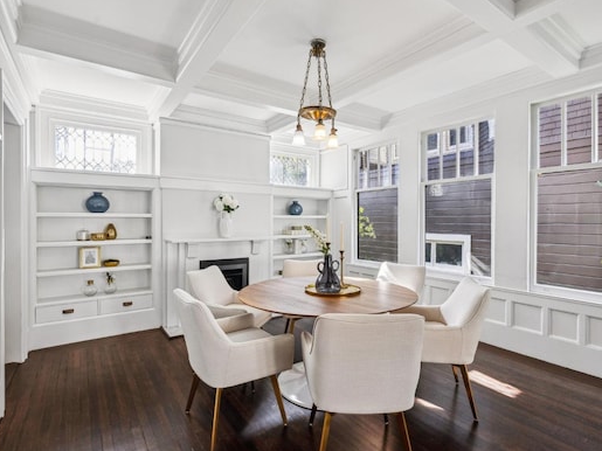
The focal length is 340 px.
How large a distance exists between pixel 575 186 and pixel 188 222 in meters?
4.16

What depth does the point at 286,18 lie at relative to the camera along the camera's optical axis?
2.42 meters

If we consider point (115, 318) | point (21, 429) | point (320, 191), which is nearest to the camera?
point (21, 429)

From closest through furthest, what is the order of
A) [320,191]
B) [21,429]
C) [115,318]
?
[21,429], [115,318], [320,191]

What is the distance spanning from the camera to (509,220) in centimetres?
353

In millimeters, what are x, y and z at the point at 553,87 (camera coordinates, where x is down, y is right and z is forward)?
(-1289, 2356, 3221)

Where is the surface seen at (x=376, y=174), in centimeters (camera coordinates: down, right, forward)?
(-75, 113, 510)

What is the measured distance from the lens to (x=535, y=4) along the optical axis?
2.03 m

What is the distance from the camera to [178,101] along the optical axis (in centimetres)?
353

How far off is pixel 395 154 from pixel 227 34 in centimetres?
306

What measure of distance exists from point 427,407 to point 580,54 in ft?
10.3

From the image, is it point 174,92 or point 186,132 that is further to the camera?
point 186,132

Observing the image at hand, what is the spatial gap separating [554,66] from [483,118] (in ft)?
3.11

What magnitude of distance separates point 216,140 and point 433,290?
3.38m

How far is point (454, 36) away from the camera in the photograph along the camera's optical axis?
254 cm

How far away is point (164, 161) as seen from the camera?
424cm

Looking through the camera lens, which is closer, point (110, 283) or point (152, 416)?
point (152, 416)

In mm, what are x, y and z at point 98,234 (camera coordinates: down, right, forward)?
(105, -2324, 3946)

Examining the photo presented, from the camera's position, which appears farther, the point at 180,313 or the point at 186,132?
the point at 186,132

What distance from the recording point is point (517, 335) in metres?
3.41

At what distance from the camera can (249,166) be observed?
4.88 metres

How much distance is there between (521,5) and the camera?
2.10 metres

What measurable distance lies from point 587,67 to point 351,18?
214cm
